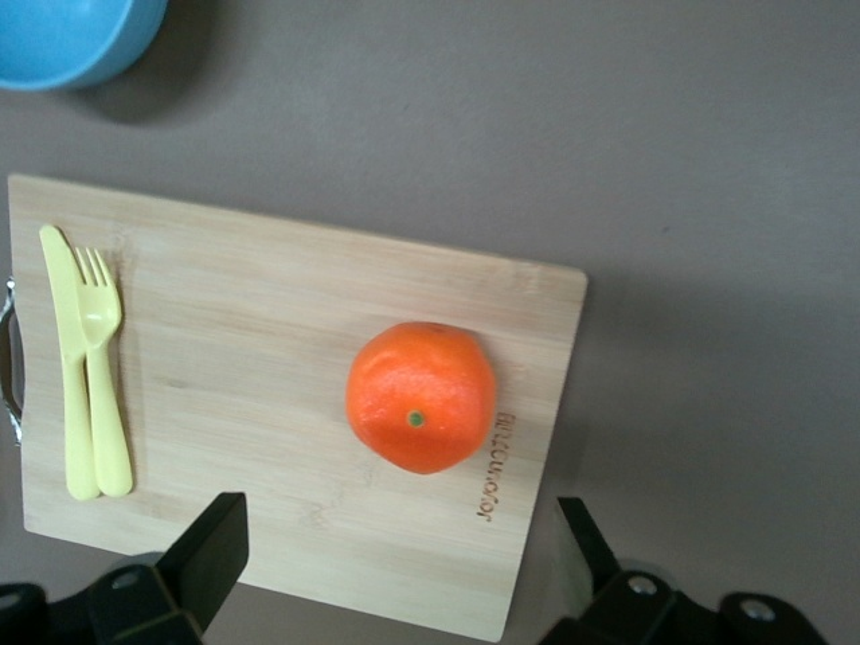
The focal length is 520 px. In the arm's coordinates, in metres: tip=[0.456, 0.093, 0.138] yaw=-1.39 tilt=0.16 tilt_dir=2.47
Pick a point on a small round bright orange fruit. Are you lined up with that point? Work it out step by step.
Small round bright orange fruit: pixel (418, 395)
Spot straight below the gripper: (432, 428)
Error right in the picture ≈ -0.006 m
Error up in the picture ≈ 0.015 m
Picture right, in the arm's axes = (cos(yaw), sin(yaw)) = (cos(-1.39), sin(-1.39)) = (0.180, -0.984)
Picture up, in the arm's axes = (-sin(yaw), cos(yaw)) = (0.984, 0.180)
Move = error right × picture right + error up × picture up = -0.006 × (0.180, -0.984) + 0.015 × (0.984, 0.180) = (0.014, 0.009) m
New position = tip + move = (0.456, 0.093) + (0.014, 0.009) = (0.470, 0.102) m
Length of the move = √(0.014² + 0.009²) = 0.017 m
Lined up (within 0.02 m)? 0.017 < 0.02, so yes
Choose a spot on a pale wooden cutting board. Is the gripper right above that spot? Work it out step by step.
Pale wooden cutting board: pixel (270, 405)
Spot straight below the gripper: (432, 428)
Error right in the picture ≈ -0.103 m
Error up in the picture ≈ -0.010 m (as if seen from straight overhead; perspective puts the point's pixel above the landing spot)
Picture right, in the arm's axes = (cos(yaw), sin(yaw)) = (cos(-1.39), sin(-1.39)) = (0.180, -0.984)
Picture up, in the arm's axes = (-sin(yaw), cos(yaw)) = (0.984, 0.180)
Move = error right × picture right + error up × picture up = -0.103 × (0.180, -0.984) + (-0.010) × (0.984, 0.180) = (-0.028, 0.100) m
New position = tip + move = (0.456, 0.093) + (-0.028, 0.100) = (0.428, 0.193) m
Length of the move = √((-0.028)² + 0.100²) = 0.104 m
Lined up (within 0.02 m)? 0.104 ≥ 0.02, so no
